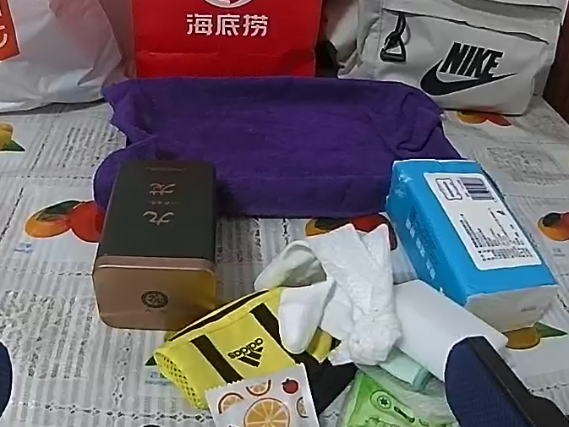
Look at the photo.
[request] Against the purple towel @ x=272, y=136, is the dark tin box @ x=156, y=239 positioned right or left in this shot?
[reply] left
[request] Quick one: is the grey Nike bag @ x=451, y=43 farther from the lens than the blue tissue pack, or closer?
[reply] farther
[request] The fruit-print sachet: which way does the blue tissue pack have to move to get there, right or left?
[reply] left
